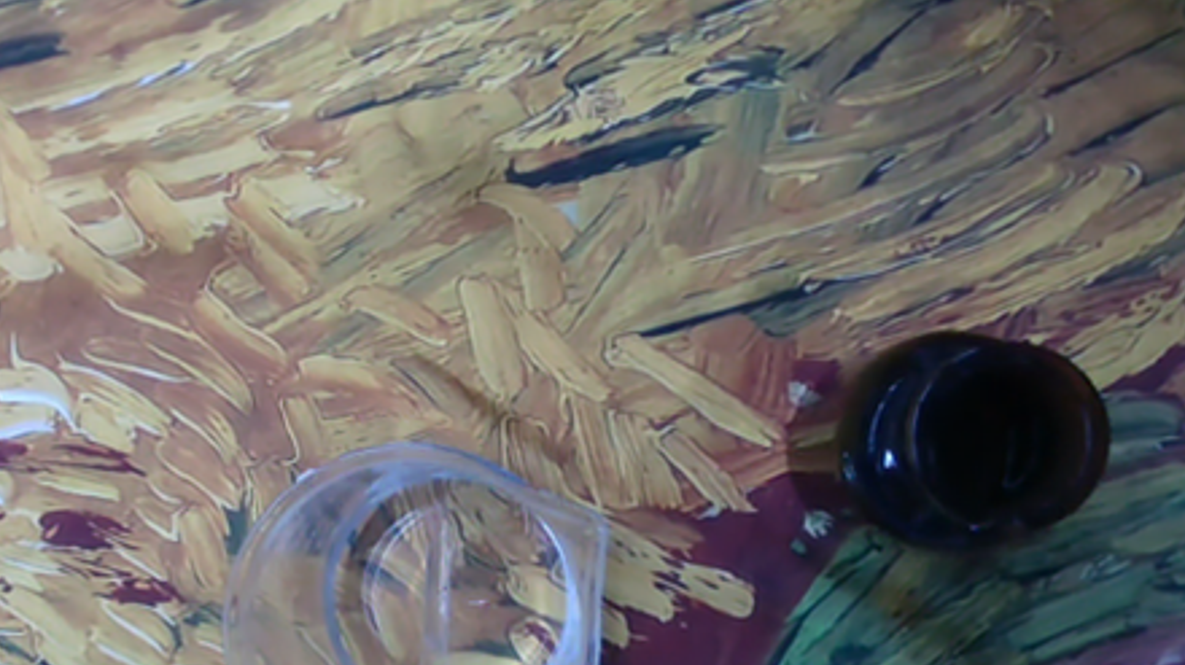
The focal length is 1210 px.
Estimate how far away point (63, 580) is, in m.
0.388
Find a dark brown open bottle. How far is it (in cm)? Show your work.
Position in the image: (968, 437)
Edges: (840, 422), (1106, 466)
Size in pixels = sqrt((1106 - 840)^2 + (466 - 422)^2) = 270 px
True size ≈ 6.0 cm
Depth = focal length * true size / size in pixels = 1210 * 6.0 / 270 = 26.9 cm
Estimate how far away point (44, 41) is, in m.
0.390
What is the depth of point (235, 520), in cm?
38.3
